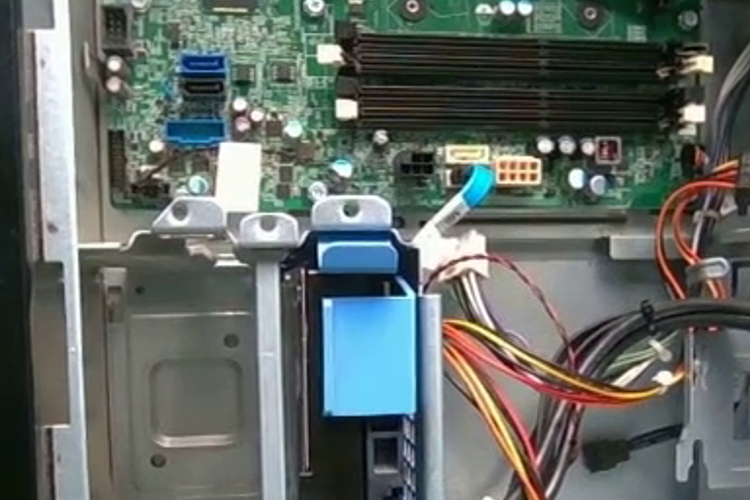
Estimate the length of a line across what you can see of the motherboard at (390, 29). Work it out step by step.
Physical span ≈ 24.2 cm
Edge pixels: (100, 29), (698, 29)
Apparent span = 698 - 100 = 598 px
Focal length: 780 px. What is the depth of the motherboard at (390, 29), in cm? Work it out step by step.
Depth = focal length · physical span / apparent span = 780 · 24.2 / 598 = 31.6 cm
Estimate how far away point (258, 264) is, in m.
0.169
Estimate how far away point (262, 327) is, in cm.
17.0
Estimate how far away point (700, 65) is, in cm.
30.7
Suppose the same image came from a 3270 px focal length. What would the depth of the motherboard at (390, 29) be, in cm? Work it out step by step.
Depth = focal length · physical span / apparent span = 3270 · 24.2 / 598 = 132.3 cm
